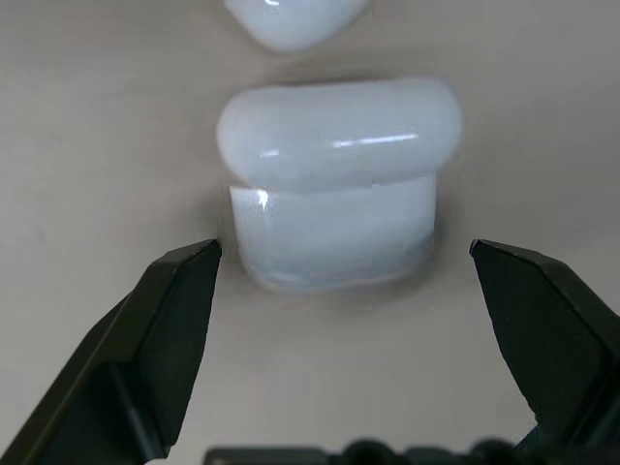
| lens-to-white case at 336,184 distance | 8 cm |
| point 381,146 observed depth | 8 cm |
| depth of point 348,309 | 10 cm |
| point 316,78–the white case at 336,184 distance | 3 cm |
| measured depth of point 578,411 | 6 cm |
| camera range to point 316,78 | 9 cm |
| point 577,433 depth (from camera) | 6 cm |
